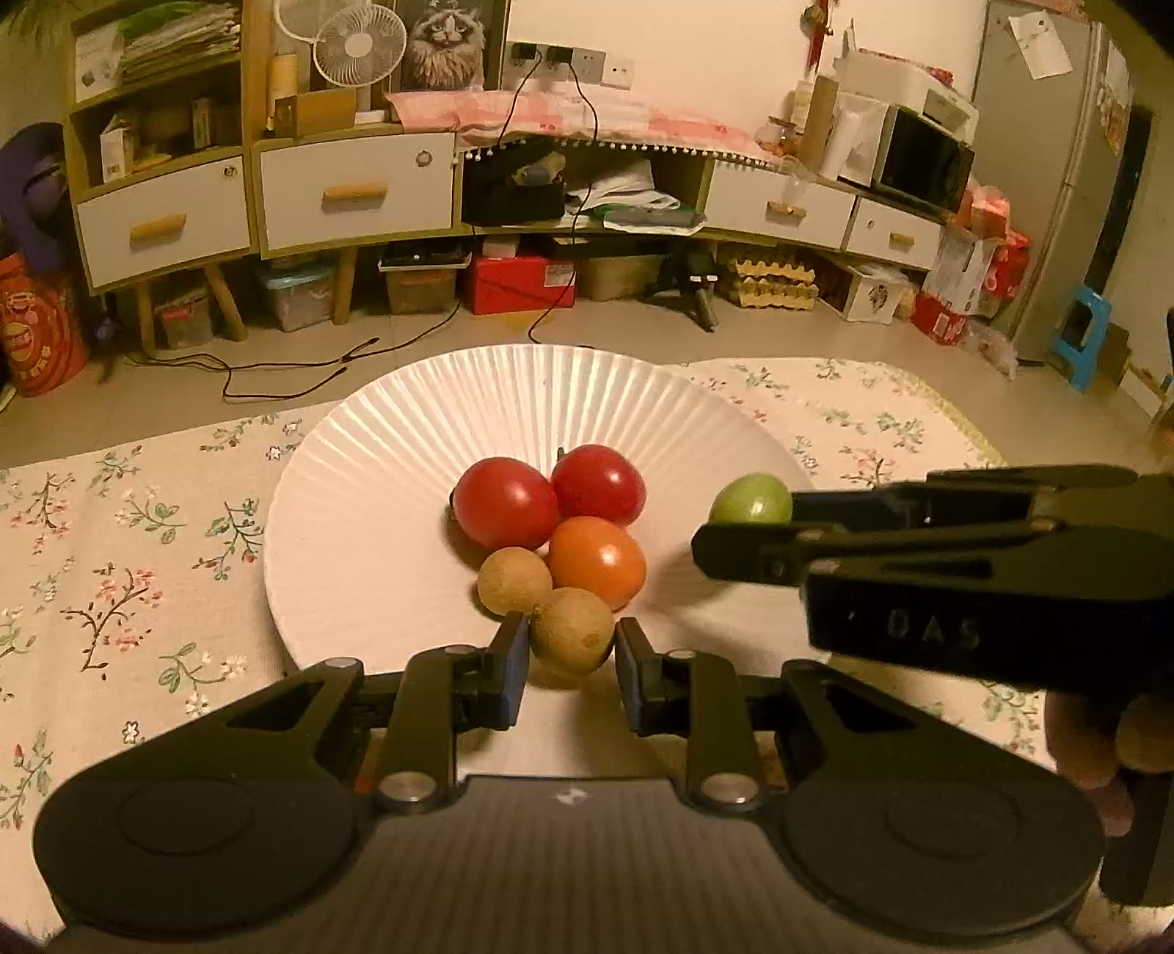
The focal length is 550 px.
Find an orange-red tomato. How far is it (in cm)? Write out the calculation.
Location: (593, 555)
Endpoints: (550, 540), (644, 579)
Apparent size = √((644 − 550)² + (579 − 540)²) = 102 px
Physical size ≈ 3.6 cm
Depth = focal length × physical size / apparent size = 550 × 3.6 / 102 = 19.4 cm
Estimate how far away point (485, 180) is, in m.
0.877
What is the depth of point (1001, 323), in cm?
144.1
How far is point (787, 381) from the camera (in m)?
0.346
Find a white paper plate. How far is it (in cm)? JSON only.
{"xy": [368, 577], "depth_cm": 17.7}
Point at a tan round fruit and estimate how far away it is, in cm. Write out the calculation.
Location: (515, 577)
Endpoints: (486, 608), (538, 556)
Apparent size = √((538 − 486)² + (608 − 556)²) = 74 px
Physical size ≈ 2.5 cm
Depth = focal length × physical size / apparent size = 550 × 2.5 / 74 = 18.6 cm
